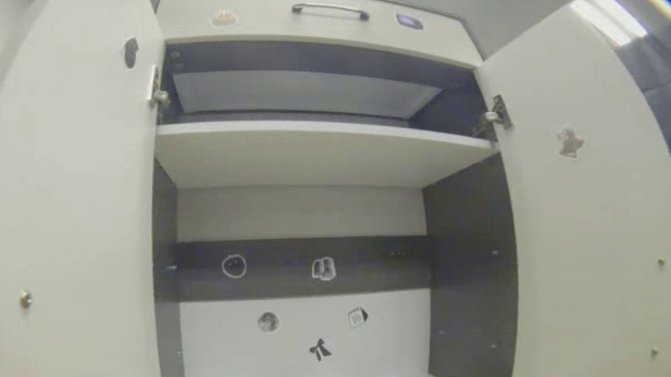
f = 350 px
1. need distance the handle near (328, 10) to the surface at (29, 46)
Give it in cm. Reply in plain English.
The handle near (328, 10) and the surface at (29, 46) sit about 49.5 cm from each other.
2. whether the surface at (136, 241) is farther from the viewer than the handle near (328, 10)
no
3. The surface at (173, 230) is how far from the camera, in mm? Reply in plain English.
The range from the camera to the surface at (173, 230) is 549 mm.
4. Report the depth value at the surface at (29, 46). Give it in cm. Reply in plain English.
In this image, the depth of the surface at (29, 46) is roughly 11.8 cm.
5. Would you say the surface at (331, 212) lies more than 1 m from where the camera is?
no
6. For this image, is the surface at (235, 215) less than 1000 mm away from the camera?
yes
